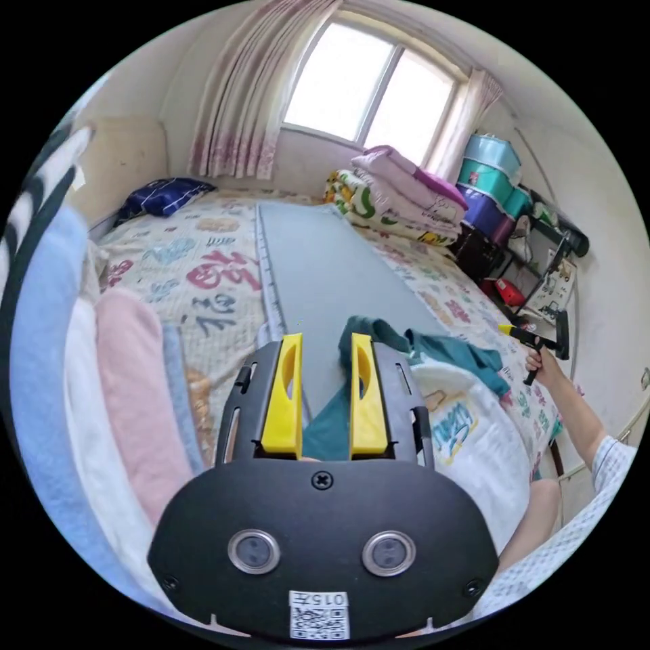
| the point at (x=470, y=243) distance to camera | 1557 millimetres. |
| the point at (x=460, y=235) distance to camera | 1567 millimetres. |
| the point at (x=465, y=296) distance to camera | 976 millimetres. |
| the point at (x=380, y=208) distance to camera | 1061 millimetres. |
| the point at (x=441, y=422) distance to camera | 344 millimetres. |
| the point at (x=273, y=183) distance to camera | 1380 millimetres. |
